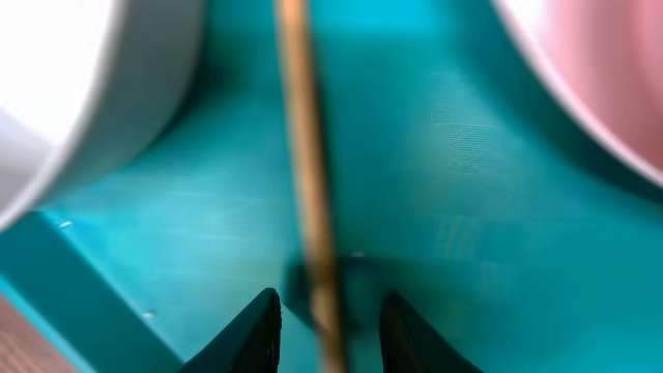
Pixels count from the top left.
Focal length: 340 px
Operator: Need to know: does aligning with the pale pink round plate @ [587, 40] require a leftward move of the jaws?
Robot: nope
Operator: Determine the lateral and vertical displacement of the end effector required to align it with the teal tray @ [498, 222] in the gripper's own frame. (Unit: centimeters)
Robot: right 4.8 centimeters, up 2.2 centimeters
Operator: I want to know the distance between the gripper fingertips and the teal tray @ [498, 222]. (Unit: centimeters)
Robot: 5.4 centimeters
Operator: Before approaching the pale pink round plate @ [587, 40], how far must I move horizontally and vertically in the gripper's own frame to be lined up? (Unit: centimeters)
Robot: right 5.8 centimeters, up 6.9 centimeters
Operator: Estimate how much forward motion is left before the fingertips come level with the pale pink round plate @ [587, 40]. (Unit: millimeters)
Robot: 10 millimeters
